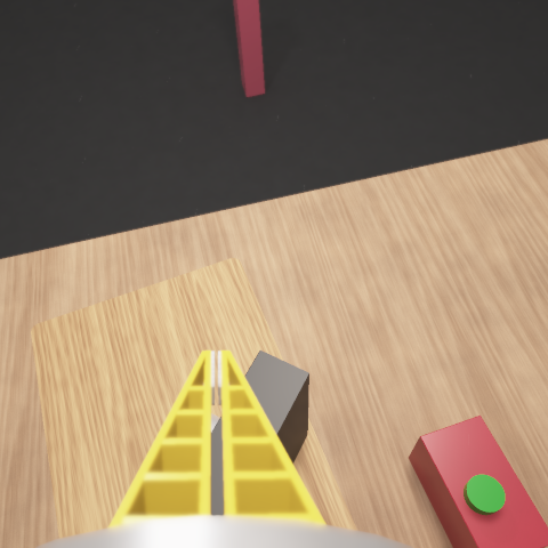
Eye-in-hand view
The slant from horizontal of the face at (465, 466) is 0°.
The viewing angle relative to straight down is 34°.
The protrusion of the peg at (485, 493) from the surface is 0.9 cm.
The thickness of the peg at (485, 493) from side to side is 2.2 cm.
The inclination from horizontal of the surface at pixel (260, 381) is 0°.
